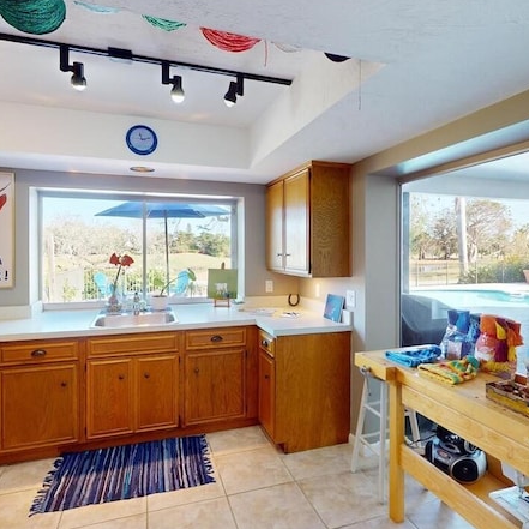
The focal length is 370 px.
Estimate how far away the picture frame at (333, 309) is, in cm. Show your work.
Endpoints: (336, 294), (332, 321)
Physical size ≈ 21.9 cm
Size in the image = sqrt((336 - 332)^2 + (321 - 294)^2) = 27 px
Depth = focal length * physical size / size in the image = 370 * 21.9 / 27 = 300.1 cm
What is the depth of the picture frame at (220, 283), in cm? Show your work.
Endpoints: (221, 268), (221, 299)
Physical size ≈ 29.1 cm
Size in the image = 299 - 268 = 31 px
Depth = focal length * physical size / size in the image = 370 * 29.1 / 31 = 347.3 cm
